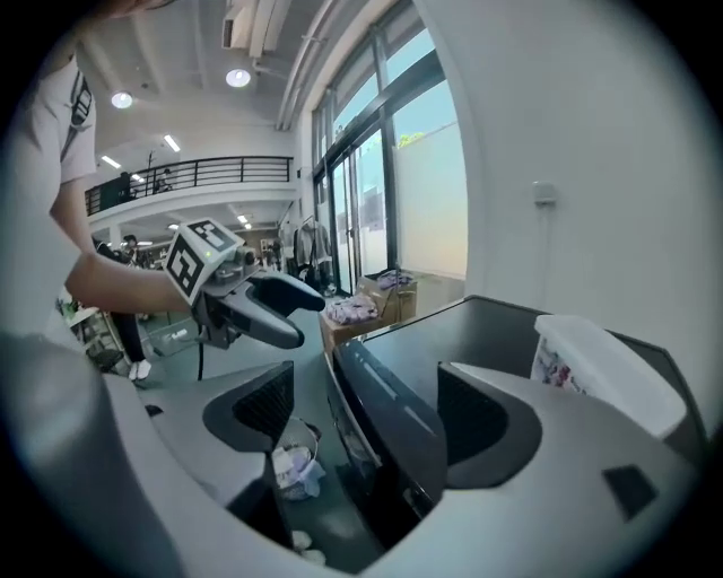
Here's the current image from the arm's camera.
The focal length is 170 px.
Depth estimate for the spot at pixel (425, 260), please. In m, please.
1.49
How far is the spot at pixel (262, 210) from me, looking through this camera in m?
4.79
Estimate the distance that separates the spot at pixel (262, 210) and the spot at pixel (523, 318). In m, please.
6.33
Relative to the camera, is the spot at pixel (440, 142) nearer than the spot at pixel (301, 199)?
Yep.
Estimate, in the real 3D scene, the distance from the spot at pixel (255, 342) to the spot at pixel (425, 260). In m, please.
2.07
What's the camera depth reading for the spot at pixel (307, 145) in m?
3.34
How far is it from the spot at pixel (307, 145) over to the spot at pixel (301, 199) in m?
1.39
please estimate depth for the spot at pixel (523, 318)
In m, please.
0.33
